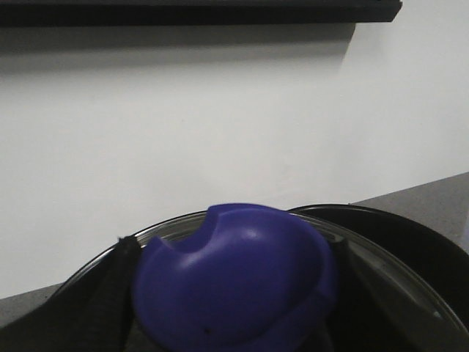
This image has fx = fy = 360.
What forward advance puts the fingertips level with the dark range hood (millimetres)?
Answer: 225 mm
camera image wise should i go up or down to be aiming at the dark range hood
Answer: Up
Operator check: the dark range hood left or right of TCP?
Answer: Left
